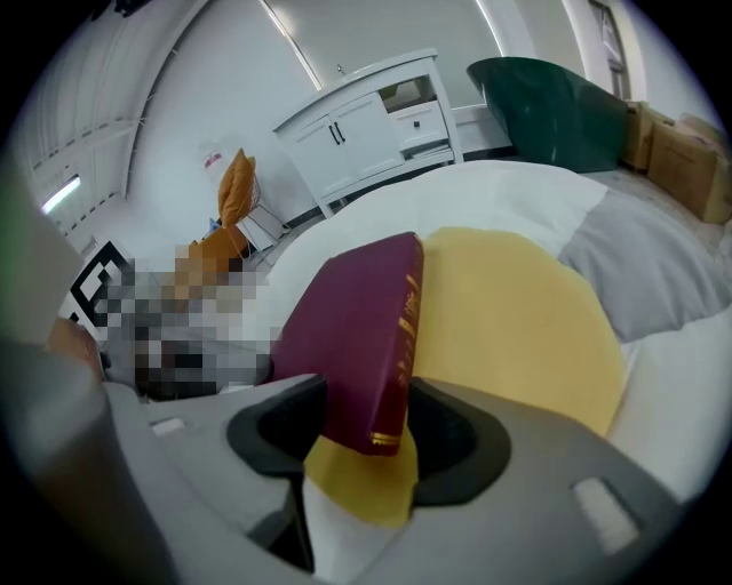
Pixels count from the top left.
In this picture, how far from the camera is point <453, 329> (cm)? 14.1 centimetres
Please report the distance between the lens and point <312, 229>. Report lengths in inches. 19.5 inches
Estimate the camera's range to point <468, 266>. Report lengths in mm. 172 millimetres
